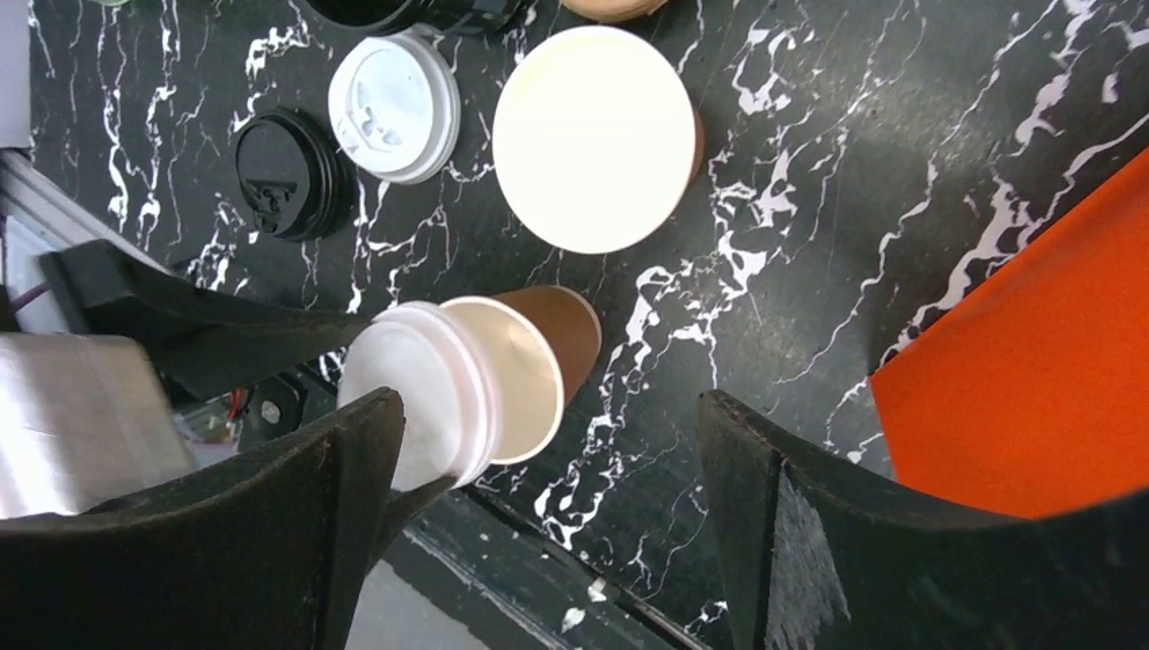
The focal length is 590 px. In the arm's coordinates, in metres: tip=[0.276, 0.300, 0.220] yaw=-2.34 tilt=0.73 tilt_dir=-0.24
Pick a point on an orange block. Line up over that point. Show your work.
Orange block: at (1011, 396)
Spot straight below the gripper: (708, 276)
Offset right in the image ~ 0.123 m
Offset up in the image ~ -0.016 m
Image right, in the arm's axes = (cos(yaw), sin(yaw)) = (cos(-2.34), sin(-2.34)) = (-0.696, -0.718)
Image up, in the arm's axes = (-sin(yaw), cos(yaw)) = (0.718, -0.696)
Move = offset right * image right + offset up * image up = 0.123 * (-0.696, -0.718) + (-0.016) * (0.718, -0.696) = (-0.097, -0.077) m
New position = tip + move = (0.276, 0.300) + (-0.097, -0.077) = (0.179, 0.223) m
Distance to move = sqrt((-0.097)**2 + (-0.077)**2) = 0.124 m
Lined up before moving (within 0.02 m)? 0.124 >= 0.02, so no
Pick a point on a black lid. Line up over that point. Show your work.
Black lid: at (289, 169)
Spot straight below the gripper: (708, 276)
Offset right in the image ~ -0.279 m
Offset up in the image ~ 0.061 m
Image right, in the arm's axes = (cos(yaw), sin(yaw)) = (cos(-2.34), sin(-2.34)) = (-0.696, -0.718)
Image up, in the arm's axes = (-sin(yaw), cos(yaw)) = (0.718, -0.696)
Move = offset right * image right + offset up * image up = -0.279 * (-0.696, -0.718) + 0.061 * (0.718, -0.696) = (0.238, 0.158) m
New position = tip + move = (0.276, 0.300) + (0.238, 0.158) = (0.514, 0.458) m
Distance to move = sqrt(0.238**2 + 0.158**2) = 0.286 m
Lined up before moving (within 0.02 m)? 0.286 >= 0.02, so no
